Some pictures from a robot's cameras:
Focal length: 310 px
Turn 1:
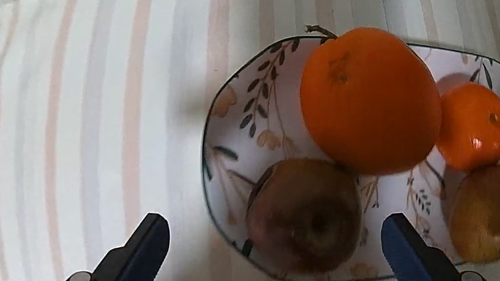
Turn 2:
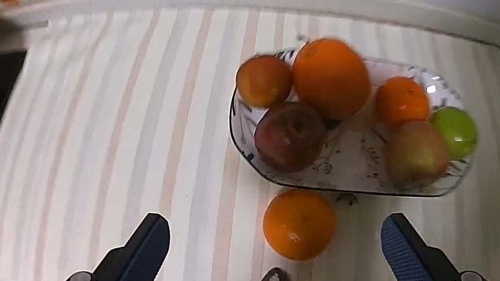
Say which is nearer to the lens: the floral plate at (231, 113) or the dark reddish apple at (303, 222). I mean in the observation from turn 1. the dark reddish apple
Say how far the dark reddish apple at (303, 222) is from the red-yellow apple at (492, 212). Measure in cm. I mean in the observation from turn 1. approx. 11.4 centimeters
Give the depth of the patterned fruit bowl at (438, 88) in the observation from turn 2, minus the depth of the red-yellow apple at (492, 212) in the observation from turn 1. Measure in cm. 18.8 centimeters
